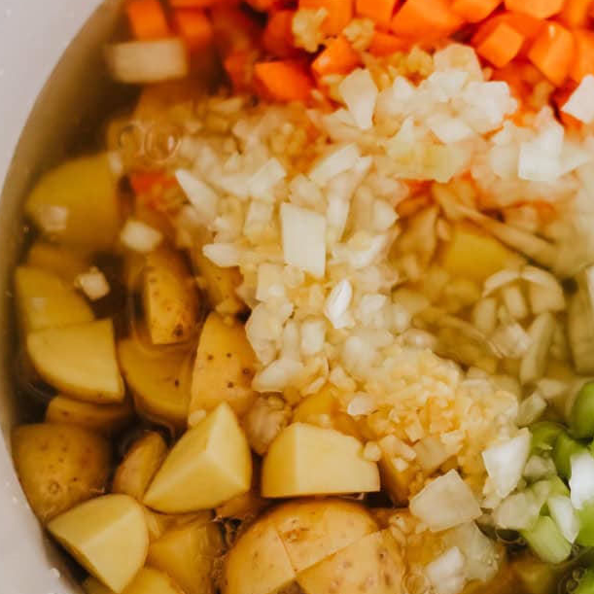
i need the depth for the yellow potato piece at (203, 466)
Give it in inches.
about 13.9 in
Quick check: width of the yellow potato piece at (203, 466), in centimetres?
about 1.9 cm
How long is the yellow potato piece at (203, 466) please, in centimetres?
about 2.9 cm
